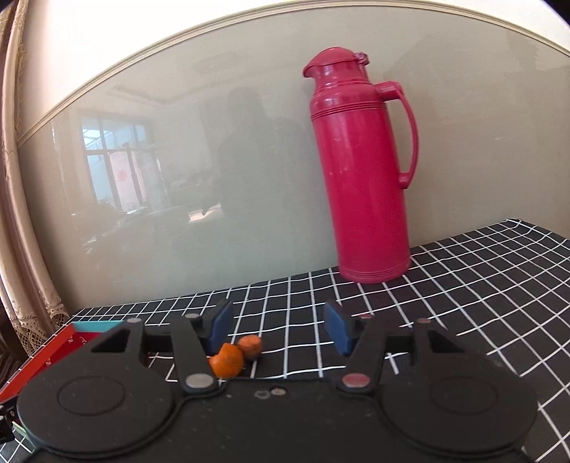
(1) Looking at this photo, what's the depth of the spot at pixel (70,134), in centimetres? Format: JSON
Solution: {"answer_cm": 45.1}
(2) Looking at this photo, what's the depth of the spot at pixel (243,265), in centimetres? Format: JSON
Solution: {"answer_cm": 52.2}
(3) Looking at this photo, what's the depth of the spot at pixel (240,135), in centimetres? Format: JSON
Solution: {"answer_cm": 45.2}
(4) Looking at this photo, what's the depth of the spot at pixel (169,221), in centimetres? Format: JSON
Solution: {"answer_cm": 50.5}
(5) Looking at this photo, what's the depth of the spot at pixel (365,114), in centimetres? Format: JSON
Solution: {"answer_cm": 32.6}
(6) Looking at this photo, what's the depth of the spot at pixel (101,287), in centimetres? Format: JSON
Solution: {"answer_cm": 56.1}
